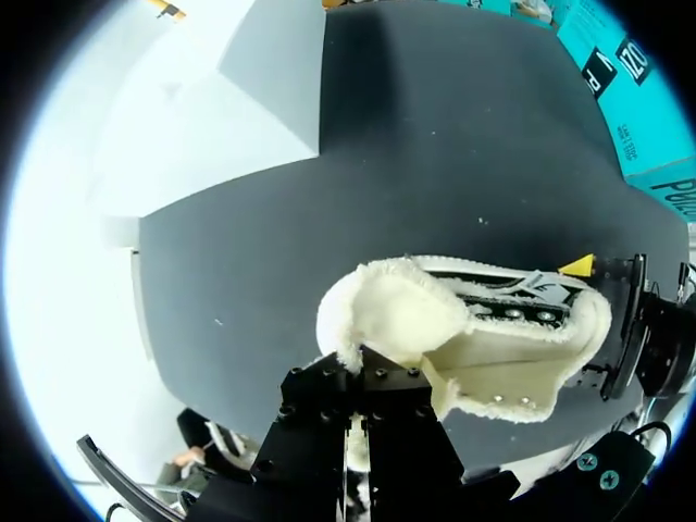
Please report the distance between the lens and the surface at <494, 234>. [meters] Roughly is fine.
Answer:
0.17 m
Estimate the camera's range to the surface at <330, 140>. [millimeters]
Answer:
196 mm
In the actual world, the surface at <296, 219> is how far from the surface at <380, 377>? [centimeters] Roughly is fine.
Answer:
17 cm
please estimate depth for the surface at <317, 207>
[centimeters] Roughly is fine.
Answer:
20 cm
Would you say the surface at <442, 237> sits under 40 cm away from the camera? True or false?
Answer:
true
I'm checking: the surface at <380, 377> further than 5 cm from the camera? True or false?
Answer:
true
